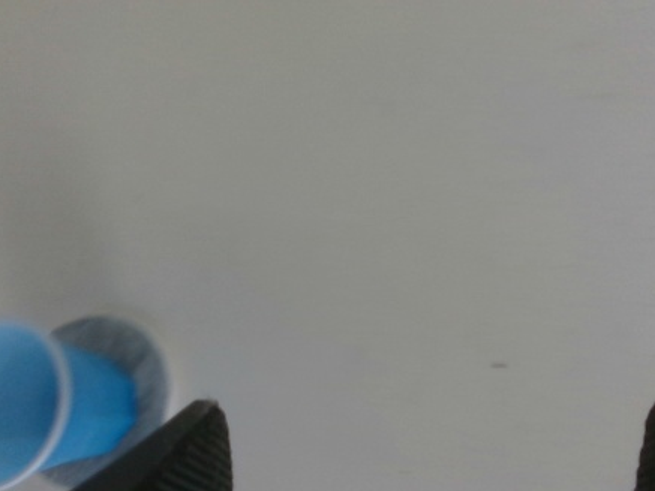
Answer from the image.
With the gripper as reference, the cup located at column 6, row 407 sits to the left.
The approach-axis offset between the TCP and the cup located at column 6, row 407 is 6.8 inches.
